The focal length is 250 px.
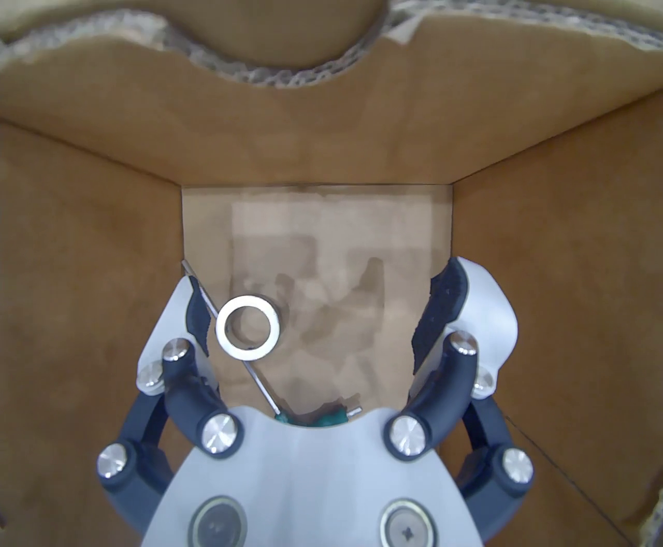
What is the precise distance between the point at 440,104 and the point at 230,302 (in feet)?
0.576

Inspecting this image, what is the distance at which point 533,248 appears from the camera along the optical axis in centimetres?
11.8

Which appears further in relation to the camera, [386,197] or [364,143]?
[386,197]

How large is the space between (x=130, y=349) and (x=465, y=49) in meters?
0.207

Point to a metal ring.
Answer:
(247, 328)

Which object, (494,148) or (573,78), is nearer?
(573,78)

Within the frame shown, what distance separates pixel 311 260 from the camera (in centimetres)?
20.0

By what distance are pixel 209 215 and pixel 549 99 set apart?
0.682 ft

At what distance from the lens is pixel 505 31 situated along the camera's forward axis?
49mm

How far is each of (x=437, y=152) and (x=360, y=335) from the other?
0.145m

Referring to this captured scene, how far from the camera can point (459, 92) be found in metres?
0.074

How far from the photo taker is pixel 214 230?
19.8 centimetres

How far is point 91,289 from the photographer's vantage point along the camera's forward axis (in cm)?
12.1

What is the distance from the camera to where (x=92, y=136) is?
0.100 m

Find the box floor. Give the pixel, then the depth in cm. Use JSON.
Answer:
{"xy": [331, 223], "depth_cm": 19.7}

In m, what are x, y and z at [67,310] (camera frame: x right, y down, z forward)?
(-0.120, 0.023, 0.108)

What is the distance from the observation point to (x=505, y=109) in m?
0.082

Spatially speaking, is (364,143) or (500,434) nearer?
(500,434)

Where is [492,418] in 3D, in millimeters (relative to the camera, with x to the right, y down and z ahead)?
(50, 46, 69)

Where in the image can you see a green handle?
[333,418]
